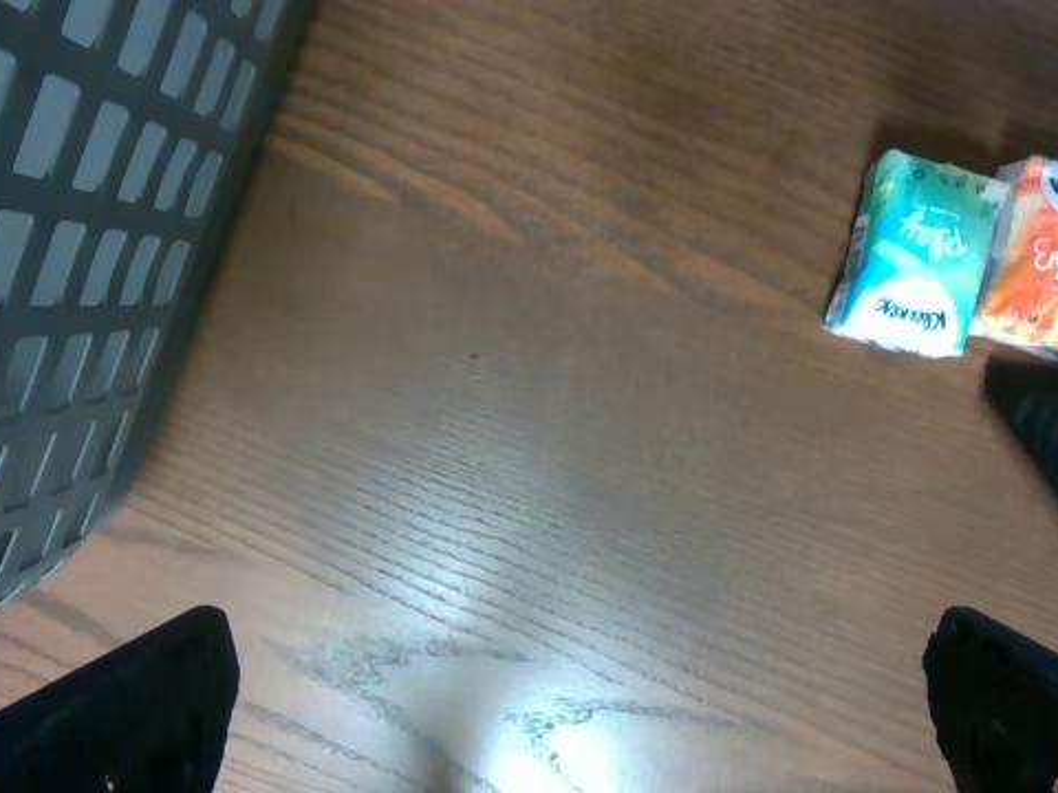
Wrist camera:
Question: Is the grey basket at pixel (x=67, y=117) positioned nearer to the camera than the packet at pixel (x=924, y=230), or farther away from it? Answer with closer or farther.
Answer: Closer.

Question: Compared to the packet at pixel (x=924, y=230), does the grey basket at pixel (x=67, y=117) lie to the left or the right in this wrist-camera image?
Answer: Left.

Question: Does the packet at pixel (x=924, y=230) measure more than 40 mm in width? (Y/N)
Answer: Y.

